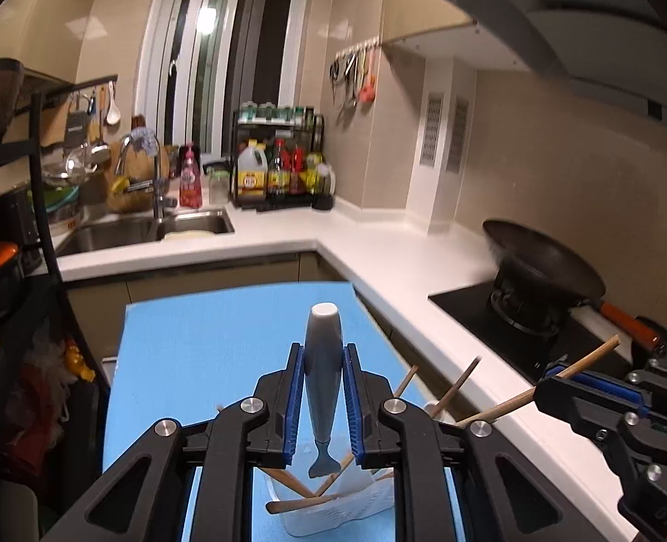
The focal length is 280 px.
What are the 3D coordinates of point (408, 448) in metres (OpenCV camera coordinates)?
(0.020, 0.045, 0.061)

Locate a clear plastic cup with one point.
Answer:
(338, 501)

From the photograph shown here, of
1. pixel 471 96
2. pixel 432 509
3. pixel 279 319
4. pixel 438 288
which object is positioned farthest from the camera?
pixel 471 96

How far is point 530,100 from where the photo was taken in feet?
2.080

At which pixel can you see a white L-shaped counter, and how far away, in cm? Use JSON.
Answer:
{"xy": [393, 257], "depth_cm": 78.5}

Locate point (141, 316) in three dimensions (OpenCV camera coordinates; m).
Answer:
(-0.404, 0.092, 0.493)

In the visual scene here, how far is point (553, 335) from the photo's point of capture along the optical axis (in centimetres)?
48.8

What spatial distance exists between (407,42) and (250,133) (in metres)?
0.719

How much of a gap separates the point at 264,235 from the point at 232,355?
47.3cm

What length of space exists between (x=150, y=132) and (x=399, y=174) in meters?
0.942

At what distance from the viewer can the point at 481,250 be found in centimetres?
94.4

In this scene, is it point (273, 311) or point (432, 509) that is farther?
point (273, 311)

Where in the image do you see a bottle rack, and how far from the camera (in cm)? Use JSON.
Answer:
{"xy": [278, 169], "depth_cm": 110.5}

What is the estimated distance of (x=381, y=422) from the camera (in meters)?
0.075

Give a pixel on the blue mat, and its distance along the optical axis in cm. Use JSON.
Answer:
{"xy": [232, 349], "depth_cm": 45.8}

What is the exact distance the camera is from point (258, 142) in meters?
1.072

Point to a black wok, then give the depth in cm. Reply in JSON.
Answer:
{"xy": [545, 261], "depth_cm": 58.0}

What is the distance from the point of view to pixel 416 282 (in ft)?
2.172

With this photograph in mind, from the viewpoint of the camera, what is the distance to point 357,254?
77.3 cm

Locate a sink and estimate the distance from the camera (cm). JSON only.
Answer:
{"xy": [140, 229], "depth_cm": 89.8}

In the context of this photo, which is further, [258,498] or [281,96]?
[281,96]

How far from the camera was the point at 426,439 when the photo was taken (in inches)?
2.49

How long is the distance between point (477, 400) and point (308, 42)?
4.914 feet
